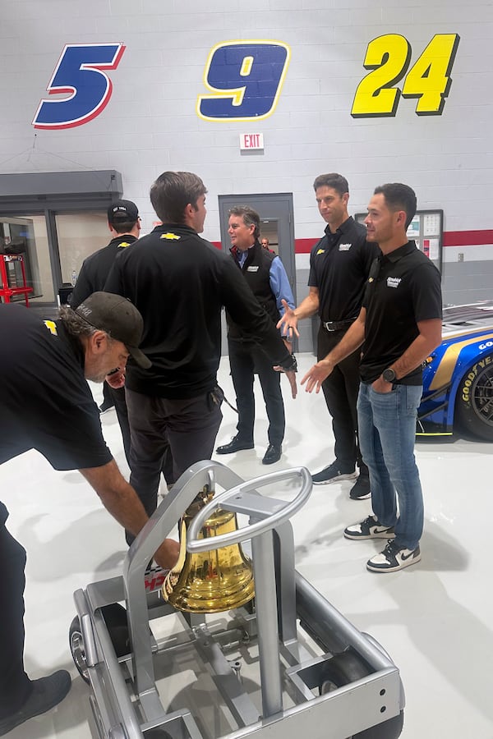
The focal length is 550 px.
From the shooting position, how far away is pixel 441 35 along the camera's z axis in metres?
7.32

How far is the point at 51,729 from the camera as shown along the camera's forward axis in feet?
5.87

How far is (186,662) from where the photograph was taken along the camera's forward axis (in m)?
2.04

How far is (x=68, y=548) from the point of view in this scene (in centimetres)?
291

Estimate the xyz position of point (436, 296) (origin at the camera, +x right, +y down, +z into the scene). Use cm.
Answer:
(77, -30, 221)

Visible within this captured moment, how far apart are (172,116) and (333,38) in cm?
235

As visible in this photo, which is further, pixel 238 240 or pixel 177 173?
pixel 238 240

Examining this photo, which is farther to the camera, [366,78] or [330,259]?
[366,78]

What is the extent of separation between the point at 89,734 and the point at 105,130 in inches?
285

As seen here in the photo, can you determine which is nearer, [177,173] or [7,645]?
[7,645]

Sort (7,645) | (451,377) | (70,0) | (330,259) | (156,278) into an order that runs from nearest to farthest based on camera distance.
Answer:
(7,645) < (156,278) < (330,259) < (451,377) < (70,0)

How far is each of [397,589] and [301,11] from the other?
7.42 meters

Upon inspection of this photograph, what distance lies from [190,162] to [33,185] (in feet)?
6.91

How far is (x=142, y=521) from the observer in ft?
5.18

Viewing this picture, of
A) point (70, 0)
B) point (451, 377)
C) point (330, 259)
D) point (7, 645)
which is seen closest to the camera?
point (7, 645)

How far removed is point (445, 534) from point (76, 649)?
187 centimetres

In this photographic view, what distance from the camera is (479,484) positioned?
340cm

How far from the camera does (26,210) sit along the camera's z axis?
7.59m

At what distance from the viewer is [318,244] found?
133 inches

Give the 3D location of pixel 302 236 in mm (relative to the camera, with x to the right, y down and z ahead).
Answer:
(802, -1890, 7812)

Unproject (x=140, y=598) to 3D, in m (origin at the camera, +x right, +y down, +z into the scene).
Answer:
(-0.31, 0.66, 1.59)

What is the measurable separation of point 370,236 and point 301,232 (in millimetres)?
5616

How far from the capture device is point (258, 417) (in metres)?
5.13
